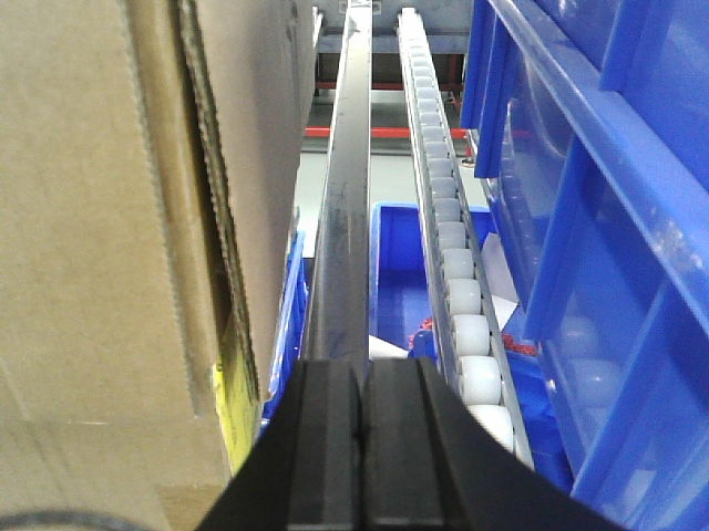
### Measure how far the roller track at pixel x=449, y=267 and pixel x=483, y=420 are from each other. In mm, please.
roughly 130 mm

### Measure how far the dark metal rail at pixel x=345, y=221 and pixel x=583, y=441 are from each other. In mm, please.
roughly 219 mm

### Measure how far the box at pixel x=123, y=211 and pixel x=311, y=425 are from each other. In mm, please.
roughly 81 mm

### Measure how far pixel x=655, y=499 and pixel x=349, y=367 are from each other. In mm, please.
roughly 173 mm

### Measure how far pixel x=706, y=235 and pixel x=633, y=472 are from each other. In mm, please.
roughly 121 mm

